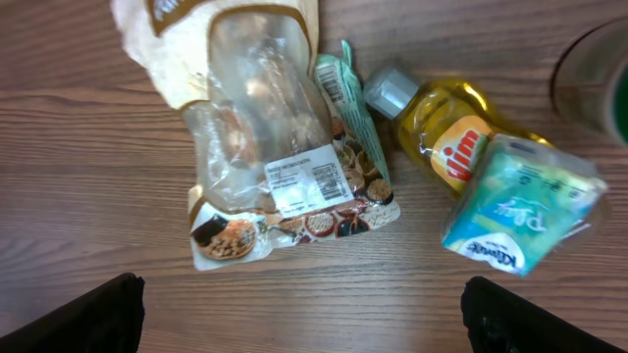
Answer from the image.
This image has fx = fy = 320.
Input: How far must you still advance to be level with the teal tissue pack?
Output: The remaining forward travel before the fingers are even with the teal tissue pack is 7.6cm.
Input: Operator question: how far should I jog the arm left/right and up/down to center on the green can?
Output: The alignment correction needed for the green can in the gripper's own frame is 14.5cm right and 4.9cm up.
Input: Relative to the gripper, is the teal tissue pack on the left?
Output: no
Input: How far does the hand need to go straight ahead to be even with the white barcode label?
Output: The along-axis distance from the fingertips to the white barcode label works out to 10.5cm.
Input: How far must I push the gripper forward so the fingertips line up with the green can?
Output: For the fingertips to be even with the green can, the arm must advance 9.4cm.
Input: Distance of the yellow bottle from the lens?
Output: From where the picture was taken, the yellow bottle is about 18.7cm away.
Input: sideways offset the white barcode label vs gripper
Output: Taken left-right from the claw, the white barcode label is located 0.3cm left.
